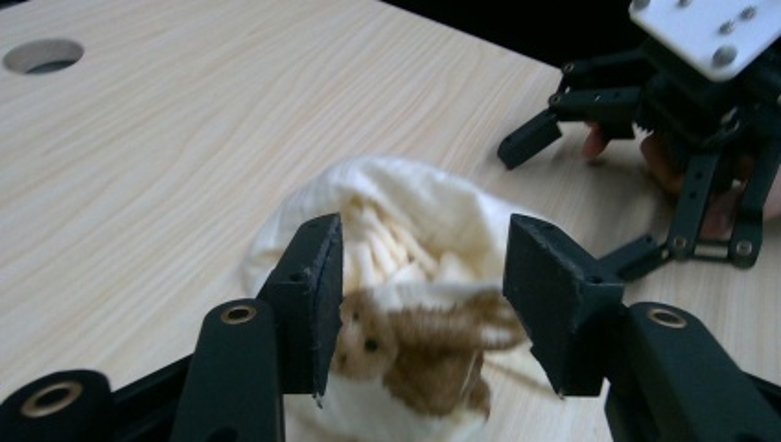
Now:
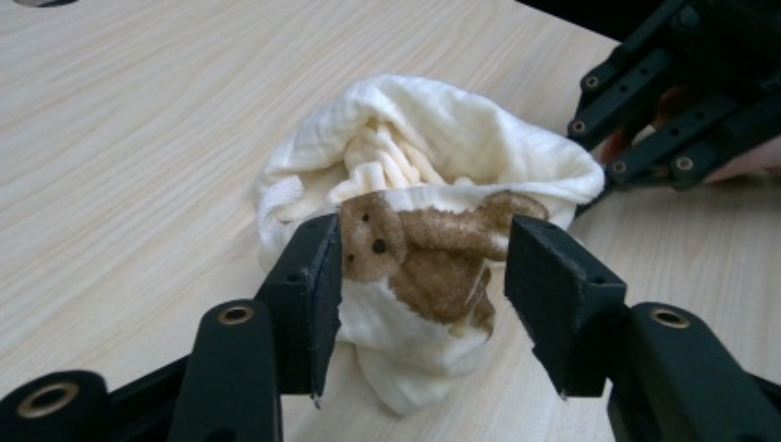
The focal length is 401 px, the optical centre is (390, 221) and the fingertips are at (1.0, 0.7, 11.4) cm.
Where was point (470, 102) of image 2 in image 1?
[451, 185]
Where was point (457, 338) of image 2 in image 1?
[455, 424]
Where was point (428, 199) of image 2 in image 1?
[416, 296]
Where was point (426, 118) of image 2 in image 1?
[408, 199]
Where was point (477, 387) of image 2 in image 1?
out of view
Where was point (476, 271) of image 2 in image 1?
[468, 362]
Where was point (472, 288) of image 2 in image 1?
[466, 377]
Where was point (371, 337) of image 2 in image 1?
[369, 432]
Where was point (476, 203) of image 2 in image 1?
[463, 299]
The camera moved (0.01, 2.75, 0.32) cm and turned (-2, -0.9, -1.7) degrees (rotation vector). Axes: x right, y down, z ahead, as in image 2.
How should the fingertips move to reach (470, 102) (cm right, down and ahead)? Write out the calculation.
In image 1: (451, 185)
Lens distortion: small
Corrected for the turn = (451, 185) rotated by (2, 0.9, 1.7) degrees = (459, 173)
Parallax in y = 173 − 102 = 71 px
Pixels from centre = 173 − 221 = -48 px
Depth = (focal length × move down − pixels from centre × move ahead) / parallax = (401 × 2.75 − (-48) × 0.32) / 71 = (1102.75 − (-15.36)) / 71 = 1118.11 / 71 = 15.7 cm
Right of the camera = (x − centre x) × depth / focal length = (470 − 390) × 15.7 / 401 = 3.1 cm
Down from the camera = (y − centre y) × depth / focal length = (102 − 221) × 15.7 / 401 = -4.7 cm
From the fingertips = (right, down, depth) − fingertips = (3.1, -4.7, 15.7) − (1.0, 0.7, 11.4) = (2.1, -5.4, 4.3) cm
Between the fingers? no
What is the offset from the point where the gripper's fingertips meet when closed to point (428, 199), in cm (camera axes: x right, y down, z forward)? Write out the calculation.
In image 1: (416, 296)
Lens distortion: small
Corrected for the turn = (416, 296) rotated by (2, 0.9, 1.7) degrees = (420, 283)
Parallax in y = 283 − 199 = 84 px
Pixels from centre = 283 − 221 = 62 px
Depth = (focal length × move down − pixels from centre × move ahead) / parallax = (401 × 2.75 − 62 × 0.32) / 84 = (1102.75 − 19.84) / 84 = 1082.91 / 84 = 12.9 cm
Right of the camera = (x − centre x) × depth / focal length = (428 − 390) × 12.9 / 401 = 1.2 cm
Down from the camera = (y − centre y) × depth / focal length = (199 − 221) × 12.9 / 401 = -0.7 cm
From the fingertips = (right, down, depth) − fingertips = (1.2, -0.7, 12.9) − (1.0, 0.7, 11.4) = (0.2, -1.4, 1.5) cm
Between the fingers? no
